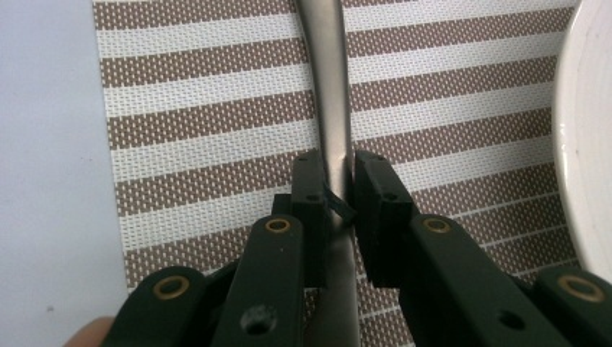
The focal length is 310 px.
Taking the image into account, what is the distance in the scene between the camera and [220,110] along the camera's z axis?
0.114 m

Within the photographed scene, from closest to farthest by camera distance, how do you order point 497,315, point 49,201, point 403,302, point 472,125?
point 497,315, point 403,302, point 49,201, point 472,125

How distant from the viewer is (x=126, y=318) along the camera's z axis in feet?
0.168

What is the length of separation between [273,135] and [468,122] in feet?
0.255

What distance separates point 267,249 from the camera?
0.210 feet

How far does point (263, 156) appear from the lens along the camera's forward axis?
0.369 ft

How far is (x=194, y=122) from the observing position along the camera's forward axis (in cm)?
11.2

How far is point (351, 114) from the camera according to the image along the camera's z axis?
117 millimetres

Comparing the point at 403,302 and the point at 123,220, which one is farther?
the point at 123,220

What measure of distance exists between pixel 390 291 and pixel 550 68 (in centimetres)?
11.9

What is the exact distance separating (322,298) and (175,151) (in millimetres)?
70

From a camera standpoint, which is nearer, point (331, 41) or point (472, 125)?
point (331, 41)

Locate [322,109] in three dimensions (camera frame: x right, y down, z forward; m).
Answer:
(0.006, -0.022, 0.105)

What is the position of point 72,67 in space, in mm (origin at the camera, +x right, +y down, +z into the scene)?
(-83, -38, 111)

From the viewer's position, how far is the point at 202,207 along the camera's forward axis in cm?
10.7

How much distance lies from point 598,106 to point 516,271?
61mm

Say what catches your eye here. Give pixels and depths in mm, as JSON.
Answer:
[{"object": "metal cutlery handle", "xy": [332, 87], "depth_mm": 101}]

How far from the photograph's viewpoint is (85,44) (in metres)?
0.113
